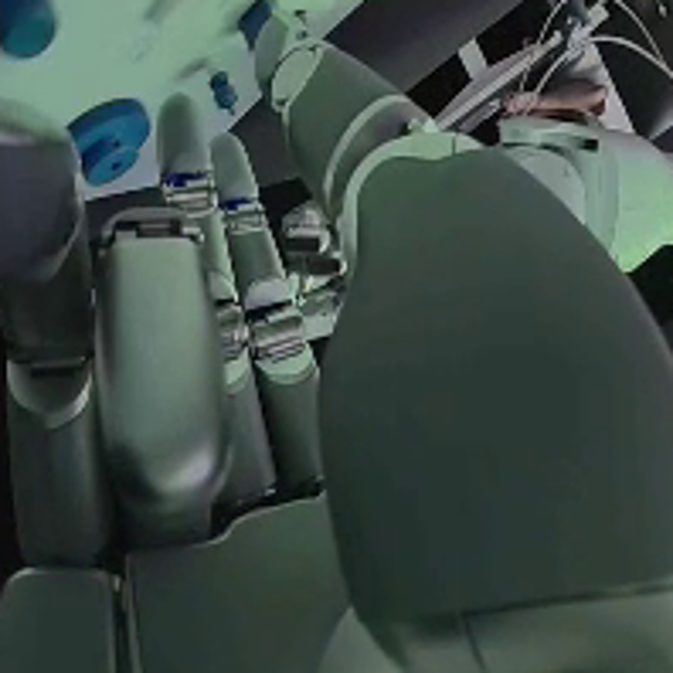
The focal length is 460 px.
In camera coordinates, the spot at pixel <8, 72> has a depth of six inches.
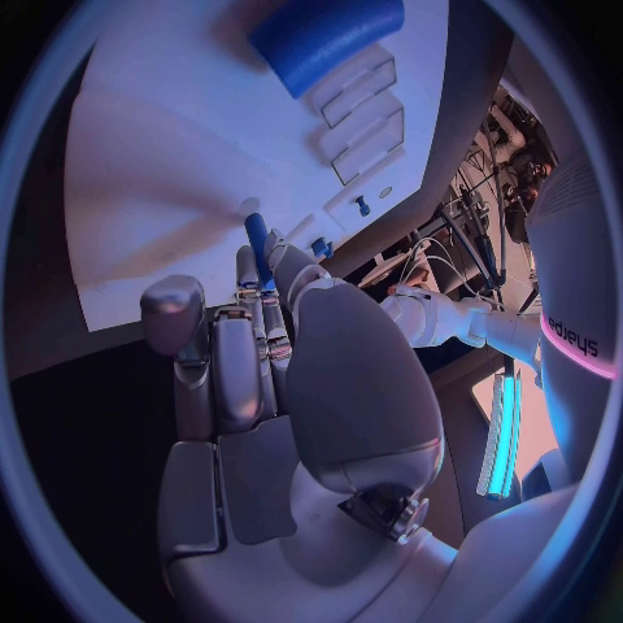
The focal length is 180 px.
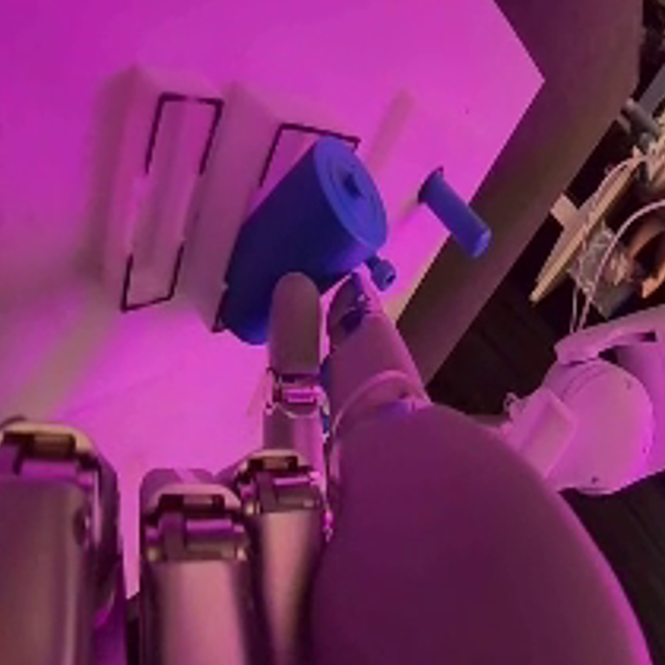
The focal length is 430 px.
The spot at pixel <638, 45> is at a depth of fifteen inches.
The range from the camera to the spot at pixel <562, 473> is eleven inches.
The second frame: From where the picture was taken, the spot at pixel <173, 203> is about four inches away.
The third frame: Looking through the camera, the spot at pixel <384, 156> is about seven inches away.
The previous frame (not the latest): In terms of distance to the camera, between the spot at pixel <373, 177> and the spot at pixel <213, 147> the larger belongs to the spot at pixel <373, 177>.
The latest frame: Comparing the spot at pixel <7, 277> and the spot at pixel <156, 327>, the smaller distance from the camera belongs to the spot at pixel <7, 277>.
